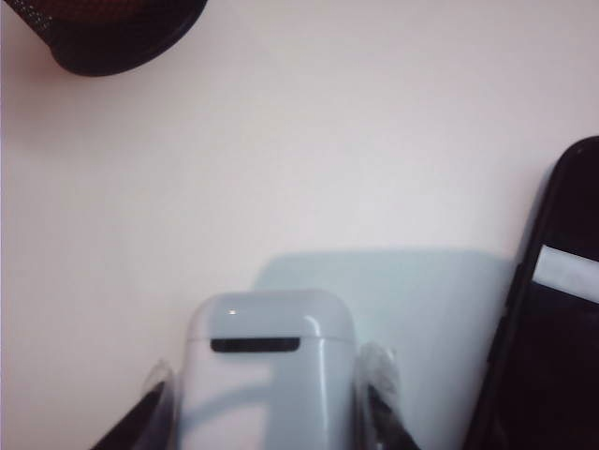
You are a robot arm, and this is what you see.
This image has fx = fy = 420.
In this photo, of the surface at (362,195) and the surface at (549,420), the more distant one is the surface at (362,195).
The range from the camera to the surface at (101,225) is 153 millimetres.
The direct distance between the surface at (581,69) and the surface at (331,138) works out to 81 millimetres.
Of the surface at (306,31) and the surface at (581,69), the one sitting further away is the surface at (306,31).
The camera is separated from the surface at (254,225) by 138 millimetres.
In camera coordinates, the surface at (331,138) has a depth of 145 millimetres.
